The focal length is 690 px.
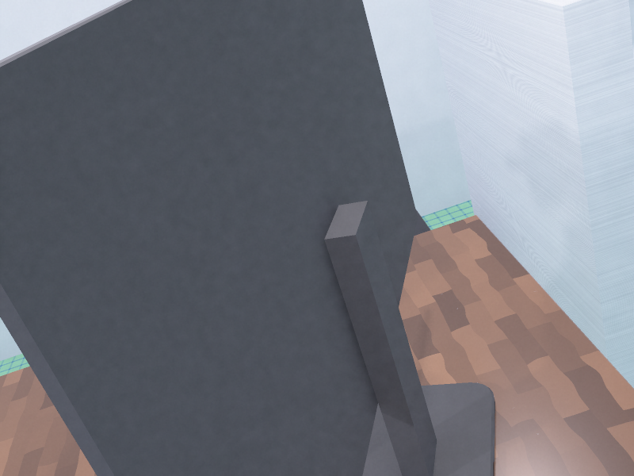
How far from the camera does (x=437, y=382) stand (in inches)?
30.32

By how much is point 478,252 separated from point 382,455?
0.385 m

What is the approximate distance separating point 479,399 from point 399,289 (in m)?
0.140

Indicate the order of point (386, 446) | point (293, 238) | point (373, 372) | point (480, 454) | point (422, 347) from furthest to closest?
point (422, 347), point (386, 446), point (480, 454), point (373, 372), point (293, 238)

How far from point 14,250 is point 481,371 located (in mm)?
619

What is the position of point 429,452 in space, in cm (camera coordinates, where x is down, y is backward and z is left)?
(19.9, -64.5, -10.4)

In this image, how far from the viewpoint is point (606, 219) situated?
144.6 centimetres

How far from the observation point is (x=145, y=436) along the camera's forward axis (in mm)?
286

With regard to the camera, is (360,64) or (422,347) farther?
(422,347)

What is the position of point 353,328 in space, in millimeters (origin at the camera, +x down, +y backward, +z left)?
(74, -564, -30)

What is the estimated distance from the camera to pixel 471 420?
2.272 ft

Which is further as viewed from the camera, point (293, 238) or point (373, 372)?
point (373, 372)

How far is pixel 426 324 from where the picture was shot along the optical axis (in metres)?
0.867

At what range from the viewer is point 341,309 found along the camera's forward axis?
54.8cm

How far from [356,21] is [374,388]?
1.228 feet

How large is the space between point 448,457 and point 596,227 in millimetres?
942

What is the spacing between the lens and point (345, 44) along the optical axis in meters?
0.666

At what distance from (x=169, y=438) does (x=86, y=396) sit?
5.8cm

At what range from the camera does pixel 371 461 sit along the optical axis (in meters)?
0.685

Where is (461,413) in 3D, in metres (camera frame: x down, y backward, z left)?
(0.178, -0.705, -0.147)

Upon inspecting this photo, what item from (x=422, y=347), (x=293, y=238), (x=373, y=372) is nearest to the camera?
(x=293, y=238)

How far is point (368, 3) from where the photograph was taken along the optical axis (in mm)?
2623
